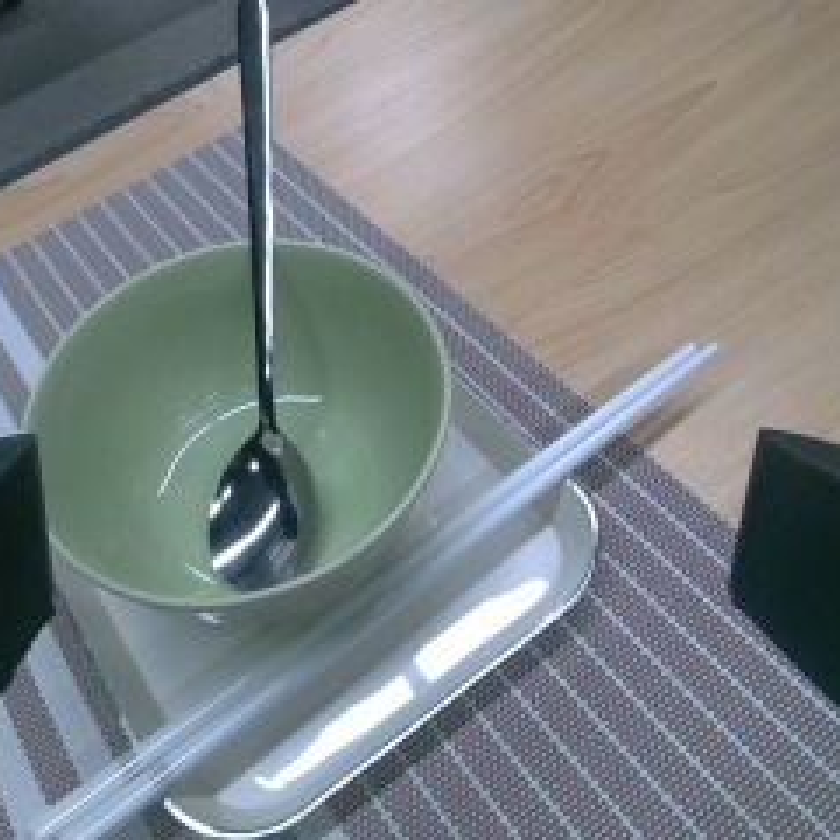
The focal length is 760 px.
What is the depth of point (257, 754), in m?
0.221
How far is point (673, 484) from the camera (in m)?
0.251
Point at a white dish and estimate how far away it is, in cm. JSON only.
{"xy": [267, 778], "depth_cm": 21.7}
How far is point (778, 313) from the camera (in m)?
0.283
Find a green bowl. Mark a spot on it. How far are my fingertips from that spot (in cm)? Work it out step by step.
Where the fingertips would meet: at (377, 470), depth ≈ 11.4 cm
Green bowl: at (138, 418), depth ≈ 25.2 cm
Ahead = object depth - fingertip depth = 25.2 - 11.4 = 13.8 cm
Right of the fingertips ≈ -6.8 cm
Down from the fingertips ≈ -0.8 cm
Total distance = √(ahead² + right² + down²) = √(13.8² + (-6.8)² + (-0.8)²) = 15.4 cm
